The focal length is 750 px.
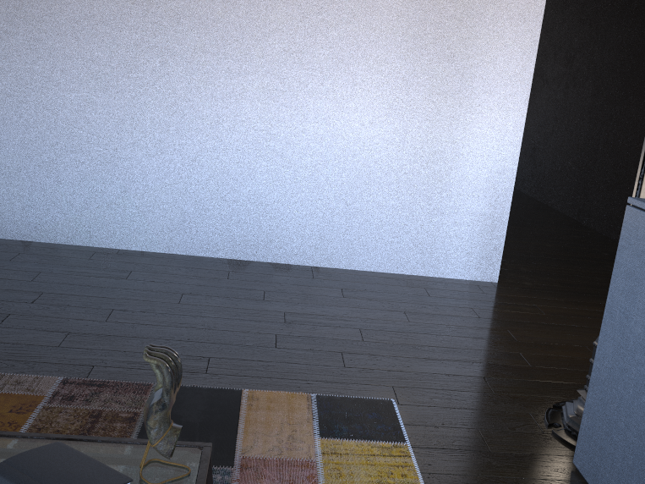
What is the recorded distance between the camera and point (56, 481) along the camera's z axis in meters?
1.14

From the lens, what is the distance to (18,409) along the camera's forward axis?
88.3 inches

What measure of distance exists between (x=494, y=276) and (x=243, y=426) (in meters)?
2.42

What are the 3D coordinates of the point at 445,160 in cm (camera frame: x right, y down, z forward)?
(69, -45, 416)

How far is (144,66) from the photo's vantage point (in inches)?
156

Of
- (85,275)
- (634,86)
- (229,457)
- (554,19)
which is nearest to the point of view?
(229,457)

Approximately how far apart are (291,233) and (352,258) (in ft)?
1.22

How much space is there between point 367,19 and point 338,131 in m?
0.60

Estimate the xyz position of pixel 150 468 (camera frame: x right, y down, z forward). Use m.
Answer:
(-0.29, 0.38, 1.26)

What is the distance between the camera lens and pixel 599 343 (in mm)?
2142

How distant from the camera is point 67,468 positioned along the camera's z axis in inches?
46.6

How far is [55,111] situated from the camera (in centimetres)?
398

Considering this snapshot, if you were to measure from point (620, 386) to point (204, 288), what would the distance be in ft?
7.04

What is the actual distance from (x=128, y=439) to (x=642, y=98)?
5598mm

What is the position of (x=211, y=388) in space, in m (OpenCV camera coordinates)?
(-0.37, 0.49, 2.51)

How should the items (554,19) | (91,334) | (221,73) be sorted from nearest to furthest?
(91,334) < (221,73) < (554,19)

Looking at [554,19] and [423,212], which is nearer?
[423,212]

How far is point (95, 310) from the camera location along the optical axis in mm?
3175

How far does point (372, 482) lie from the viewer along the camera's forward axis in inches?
79.9

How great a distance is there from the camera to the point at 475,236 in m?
4.27

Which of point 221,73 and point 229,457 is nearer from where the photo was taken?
point 229,457

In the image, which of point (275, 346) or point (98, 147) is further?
point (98, 147)

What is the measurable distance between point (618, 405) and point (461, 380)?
884 mm
